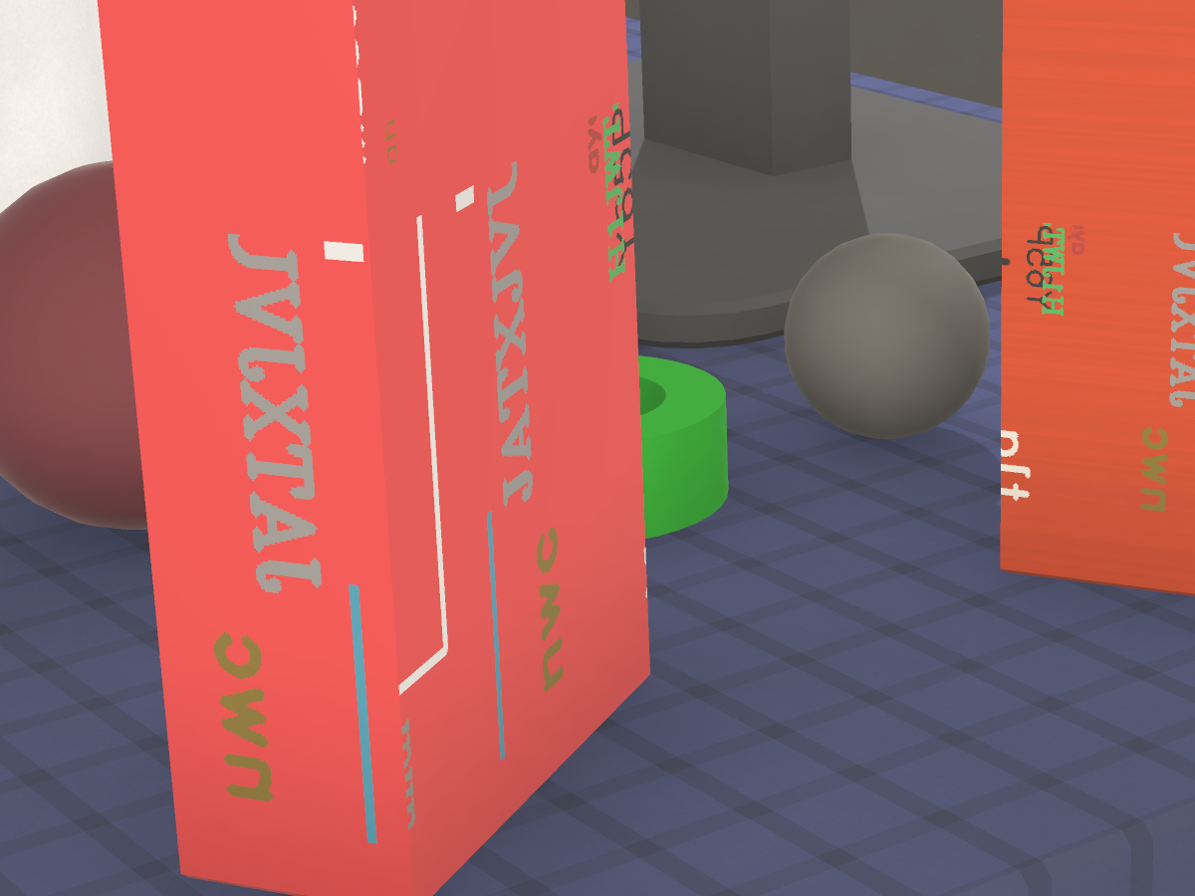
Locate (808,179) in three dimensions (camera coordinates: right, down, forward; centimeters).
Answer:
(5.2, -6.6, 74.4)

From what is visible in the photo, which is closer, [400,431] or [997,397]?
[400,431]

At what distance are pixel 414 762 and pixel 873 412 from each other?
0.624 ft

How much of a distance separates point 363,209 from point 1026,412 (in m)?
0.168

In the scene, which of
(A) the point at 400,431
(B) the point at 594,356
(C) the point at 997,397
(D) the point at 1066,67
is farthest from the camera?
(C) the point at 997,397

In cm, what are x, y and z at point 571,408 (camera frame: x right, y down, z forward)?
(-0.4, -0.6, 44.5)

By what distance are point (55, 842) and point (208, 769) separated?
0.035 metres

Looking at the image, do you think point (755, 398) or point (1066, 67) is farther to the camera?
point (755, 398)

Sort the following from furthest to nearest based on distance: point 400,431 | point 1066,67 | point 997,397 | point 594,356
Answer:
point 997,397, point 1066,67, point 594,356, point 400,431

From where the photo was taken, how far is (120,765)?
18.21 inches

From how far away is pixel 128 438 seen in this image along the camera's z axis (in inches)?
20.67

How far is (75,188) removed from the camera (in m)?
0.535

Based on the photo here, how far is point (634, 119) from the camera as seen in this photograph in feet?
2.663

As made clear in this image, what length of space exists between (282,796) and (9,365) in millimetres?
140

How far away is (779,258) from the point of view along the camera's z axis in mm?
678

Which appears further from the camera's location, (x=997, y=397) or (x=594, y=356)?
(x=997, y=397)

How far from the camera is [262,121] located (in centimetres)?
38.1

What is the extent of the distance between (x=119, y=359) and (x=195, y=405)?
12.5 cm

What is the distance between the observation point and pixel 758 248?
27.03 inches

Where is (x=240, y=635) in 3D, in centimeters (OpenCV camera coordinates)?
(-4.8, 2.5, 40.8)

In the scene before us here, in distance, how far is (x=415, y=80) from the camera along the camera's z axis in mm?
388

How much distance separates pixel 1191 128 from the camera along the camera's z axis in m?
0.482

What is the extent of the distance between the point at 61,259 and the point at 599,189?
0.397 ft
